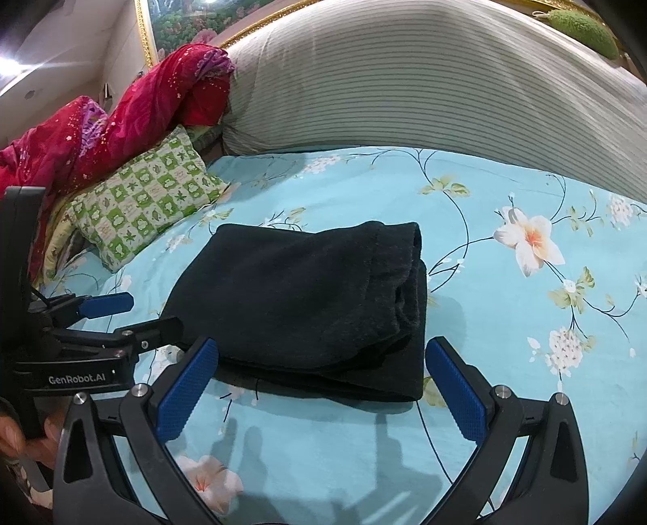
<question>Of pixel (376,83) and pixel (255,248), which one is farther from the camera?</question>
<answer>pixel (376,83)</answer>
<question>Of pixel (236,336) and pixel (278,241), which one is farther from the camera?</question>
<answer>pixel (278,241)</answer>
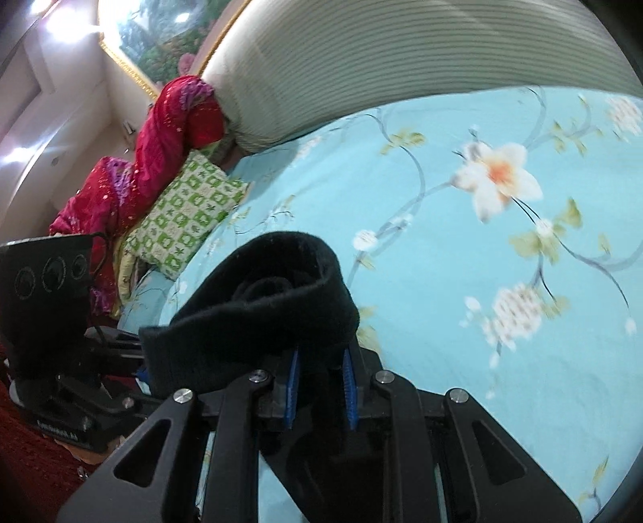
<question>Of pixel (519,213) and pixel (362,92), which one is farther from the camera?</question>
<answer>pixel (362,92)</answer>
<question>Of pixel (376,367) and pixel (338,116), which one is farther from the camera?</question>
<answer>pixel (338,116)</answer>
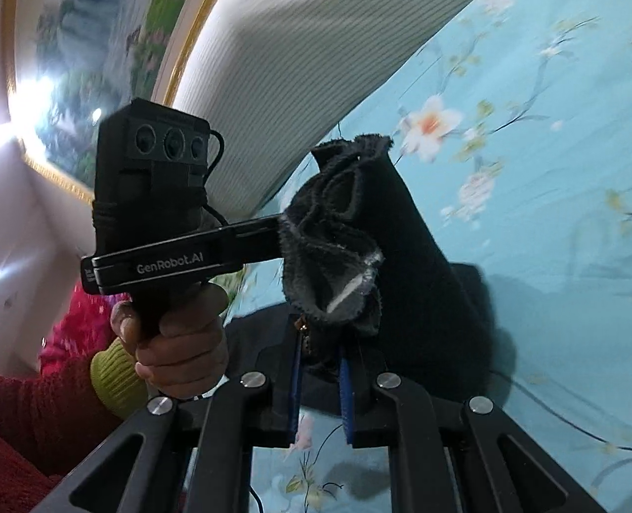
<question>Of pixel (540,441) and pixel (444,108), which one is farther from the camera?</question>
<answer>pixel (444,108)</answer>
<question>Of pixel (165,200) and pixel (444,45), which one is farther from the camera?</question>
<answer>pixel (444,45)</answer>
